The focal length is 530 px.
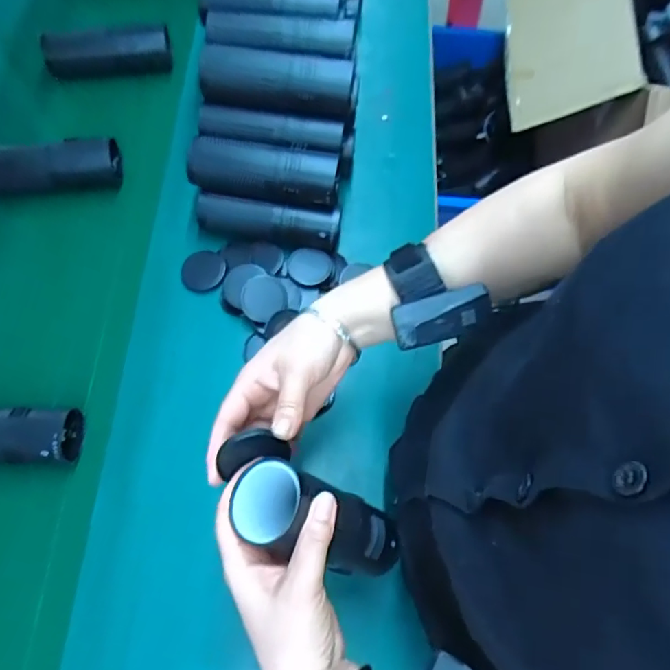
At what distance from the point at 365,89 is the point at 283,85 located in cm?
20.9

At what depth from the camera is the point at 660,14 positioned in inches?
43.68

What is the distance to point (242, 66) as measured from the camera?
0.56 metres

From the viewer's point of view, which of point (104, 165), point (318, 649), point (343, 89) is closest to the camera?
point (318, 649)

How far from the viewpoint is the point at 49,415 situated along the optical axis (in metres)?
0.53

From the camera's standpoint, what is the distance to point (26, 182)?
0.64 metres

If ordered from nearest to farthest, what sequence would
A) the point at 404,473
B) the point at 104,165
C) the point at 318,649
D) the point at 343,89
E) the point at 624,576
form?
1. the point at 624,576
2. the point at 318,649
3. the point at 404,473
4. the point at 343,89
5. the point at 104,165

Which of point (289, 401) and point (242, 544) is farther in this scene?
point (289, 401)

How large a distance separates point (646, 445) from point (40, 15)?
3.353ft

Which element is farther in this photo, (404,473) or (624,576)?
(404,473)

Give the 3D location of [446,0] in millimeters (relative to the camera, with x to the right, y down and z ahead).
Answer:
(400, -1205, 1896)

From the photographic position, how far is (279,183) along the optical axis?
58.0cm

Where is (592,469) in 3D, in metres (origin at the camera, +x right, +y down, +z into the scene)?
(0.091, 0.048, 0.192)

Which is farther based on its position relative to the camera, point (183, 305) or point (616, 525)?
point (183, 305)

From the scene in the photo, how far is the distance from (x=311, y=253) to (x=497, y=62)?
40.71 inches

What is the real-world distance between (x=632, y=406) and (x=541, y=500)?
0.06 metres

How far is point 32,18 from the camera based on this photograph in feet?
2.75

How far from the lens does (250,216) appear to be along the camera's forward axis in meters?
0.62

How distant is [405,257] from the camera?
0.40m

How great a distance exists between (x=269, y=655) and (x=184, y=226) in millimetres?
482

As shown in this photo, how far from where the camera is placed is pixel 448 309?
1.205ft

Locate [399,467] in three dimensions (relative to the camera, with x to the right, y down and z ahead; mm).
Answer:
(55, 114, 463)

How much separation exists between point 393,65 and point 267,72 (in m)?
0.30
